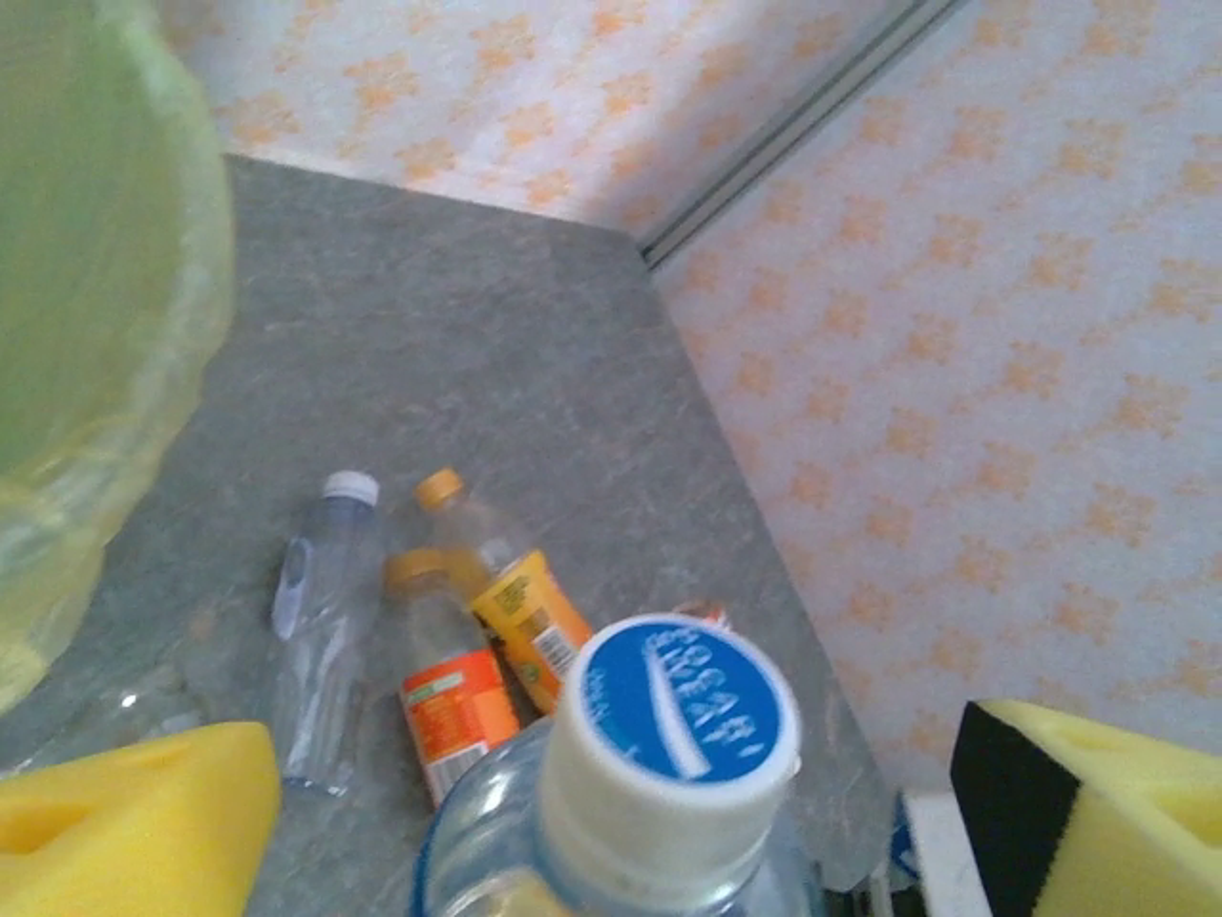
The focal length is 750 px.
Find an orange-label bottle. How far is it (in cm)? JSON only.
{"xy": [455, 702], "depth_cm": 41.7}
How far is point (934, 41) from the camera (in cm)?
69.5
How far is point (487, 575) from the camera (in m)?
0.477
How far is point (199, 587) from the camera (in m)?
0.408
